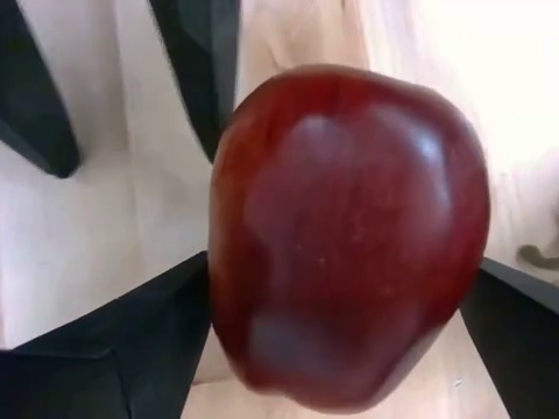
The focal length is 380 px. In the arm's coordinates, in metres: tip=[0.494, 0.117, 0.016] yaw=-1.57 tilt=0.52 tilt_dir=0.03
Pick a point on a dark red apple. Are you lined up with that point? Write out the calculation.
Dark red apple: at (346, 221)
Where the gripper would land: (345, 271)
Error right in the image ~ -0.003 m
Error up in the image ~ 0.009 m
Image right, in the arm's axes = (cos(yaw), sin(yaw)) = (cos(-1.57), sin(-1.57)) = (0.001, -1.000)
Image up, in the arm's axes = (-sin(yaw), cos(yaw)) = (1.000, 0.001)
Move = error right * image right + error up * image up = -0.003 * (0.001, -1.000) + 0.009 * (1.000, 0.001) = (0.009, 0.003) m
Target = tip + move = (0.494, 0.117) + (0.009, 0.003) = (0.503, 0.120) m
Distance to move = sqrt(0.009**2 + 0.003**2) = 0.009 m
Lined up (within 0.02 m)? 0.009 < 0.02, so yes
